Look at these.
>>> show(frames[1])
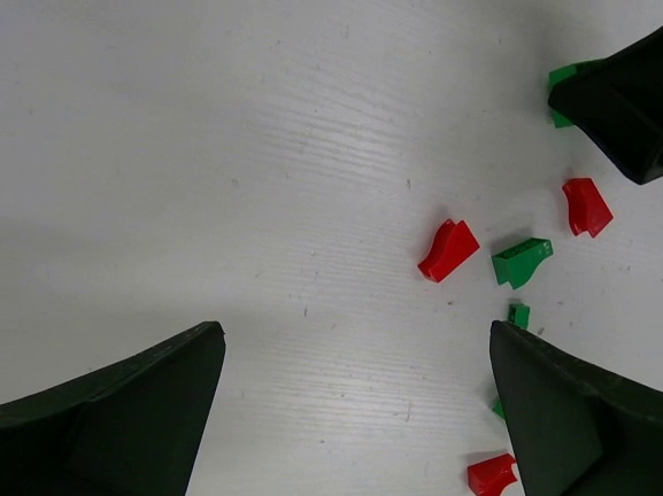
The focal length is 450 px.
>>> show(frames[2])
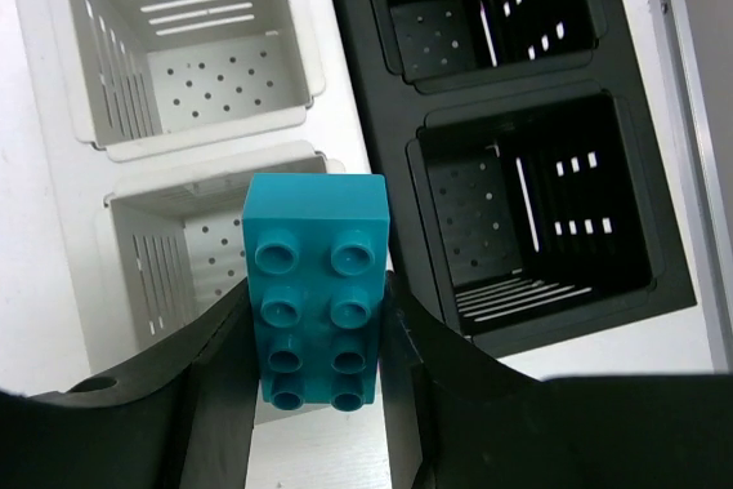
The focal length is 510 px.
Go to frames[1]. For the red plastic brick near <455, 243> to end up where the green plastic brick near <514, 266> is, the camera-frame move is 0.037 metres to the right, 0.012 metres down and 0.015 metres forward.
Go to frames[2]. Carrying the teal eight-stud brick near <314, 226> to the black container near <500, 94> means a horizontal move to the right in the frame.
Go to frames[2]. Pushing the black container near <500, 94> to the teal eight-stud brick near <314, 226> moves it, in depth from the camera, closer
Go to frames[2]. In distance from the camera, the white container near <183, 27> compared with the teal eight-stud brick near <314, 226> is farther.
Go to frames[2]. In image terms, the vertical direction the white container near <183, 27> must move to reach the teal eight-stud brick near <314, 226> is down.
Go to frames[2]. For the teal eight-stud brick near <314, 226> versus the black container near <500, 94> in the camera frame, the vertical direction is down.
